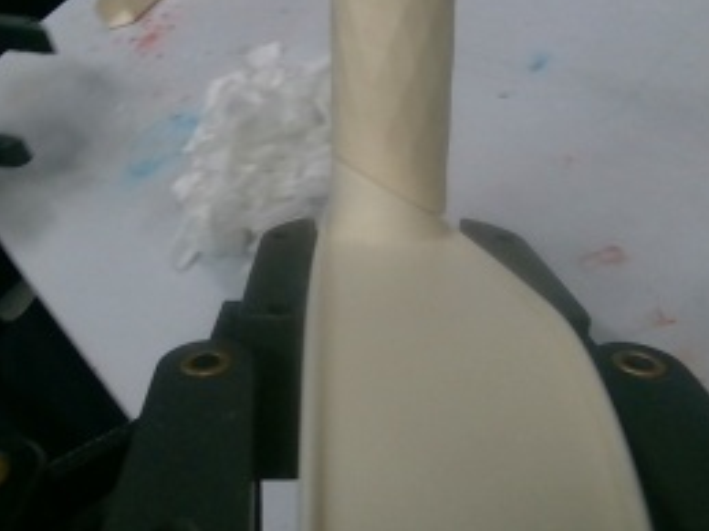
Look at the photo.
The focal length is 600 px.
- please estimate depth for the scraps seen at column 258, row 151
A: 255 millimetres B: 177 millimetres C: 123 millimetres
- A: 255 millimetres
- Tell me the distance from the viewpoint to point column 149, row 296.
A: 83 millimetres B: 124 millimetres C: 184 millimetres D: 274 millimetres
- D: 274 millimetres
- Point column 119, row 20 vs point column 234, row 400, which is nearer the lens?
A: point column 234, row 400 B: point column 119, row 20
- A: point column 234, row 400
